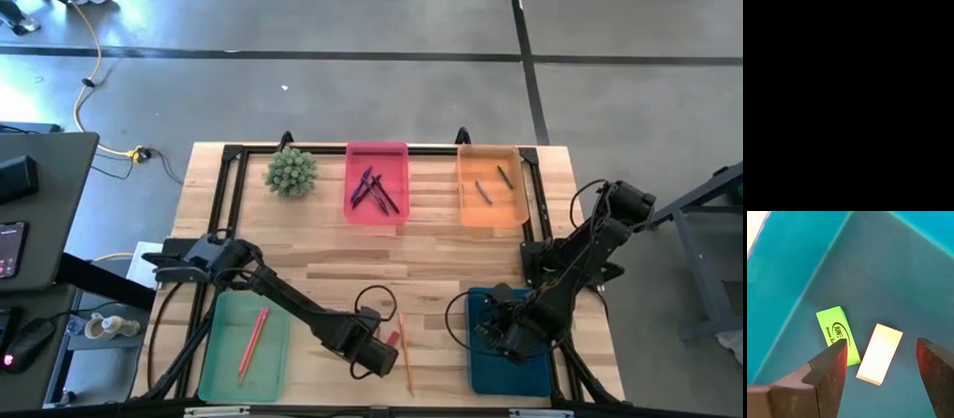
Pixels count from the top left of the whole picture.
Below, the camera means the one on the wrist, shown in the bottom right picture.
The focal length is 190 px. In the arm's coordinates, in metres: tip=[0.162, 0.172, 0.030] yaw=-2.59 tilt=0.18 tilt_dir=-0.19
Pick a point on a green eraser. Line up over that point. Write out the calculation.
Green eraser: pixel (835, 332)
Spot straight below the gripper: (886, 327)
Gap right in the image: about -0.039 m
Gap up in the image: about -0.004 m
Image right, in the arm's axes = (cos(yaw), sin(yaw)) = (cos(-2.59), sin(-2.59)) = (-0.852, -0.524)
Image up, in the arm's axes = (-sin(yaw), cos(yaw)) = (0.524, -0.852)
Move = gap right * image right + gap up * image up = -0.039 * (-0.852, -0.524) + (-0.004) * (0.524, -0.852) = (0.031, 0.024) m
New position = tip + move = (0.162, 0.172) + (0.031, 0.024) = (0.193, 0.196) m
Length of the move = sqrt(0.031^2 + 0.024^2) = 0.039 m
Lined up before the move (within 0.02 m)? 0.039 >= 0.02, so no
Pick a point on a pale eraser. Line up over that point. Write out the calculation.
Pale eraser: pixel (879, 354)
Spot straight below the gripper: (886, 327)
Gap right in the image: about -0.005 m
Gap up in the image: about -0.022 m
Image right, in the arm's axes = (cos(yaw), sin(yaw)) = (cos(-2.59), sin(-2.59)) = (-0.852, -0.524)
Image up, in the arm's axes = (-sin(yaw), cos(yaw)) = (0.524, -0.852)
Move = gap right * image right + gap up * image up = -0.005 * (-0.852, -0.524) + (-0.022) * (0.524, -0.852) = (-0.007, 0.021) m
New position = tip + move = (0.162, 0.172) + (-0.007, 0.021) = (0.155, 0.193) m
Length of the move = sqrt((-0.007)^2 + 0.021^2) = 0.022 m
Lined up before the move (within 0.02 m)? 0.022 >= 0.02, so no
